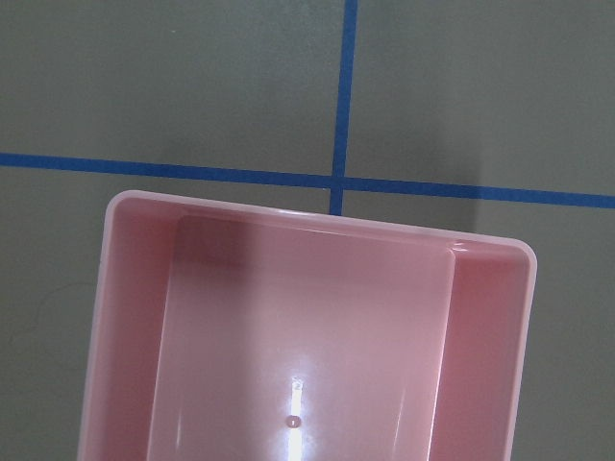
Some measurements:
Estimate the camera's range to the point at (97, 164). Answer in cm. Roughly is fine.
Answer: 35
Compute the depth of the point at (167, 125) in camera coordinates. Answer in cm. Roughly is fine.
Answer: 35
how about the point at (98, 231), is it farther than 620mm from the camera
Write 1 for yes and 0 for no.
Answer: 0
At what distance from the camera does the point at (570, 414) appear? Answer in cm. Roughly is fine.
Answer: 36
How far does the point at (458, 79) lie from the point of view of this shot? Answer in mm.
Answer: 351
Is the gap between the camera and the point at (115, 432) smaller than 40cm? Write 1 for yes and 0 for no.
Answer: 1
